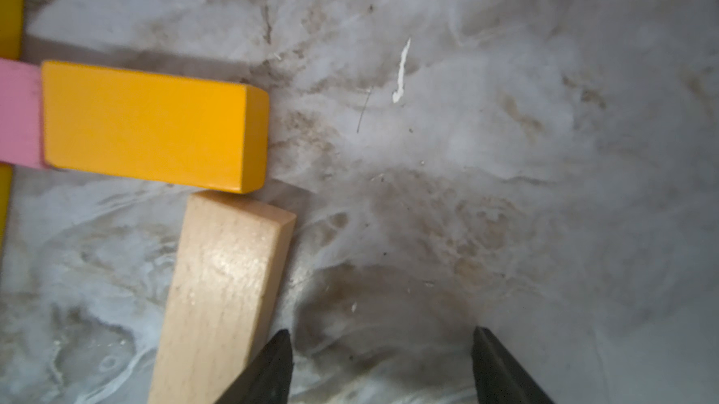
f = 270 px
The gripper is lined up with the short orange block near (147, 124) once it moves 7 centimeters to the left and 7 centimeters up.
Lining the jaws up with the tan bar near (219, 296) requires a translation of 5 centimeters to the left and 2 centimeters up.
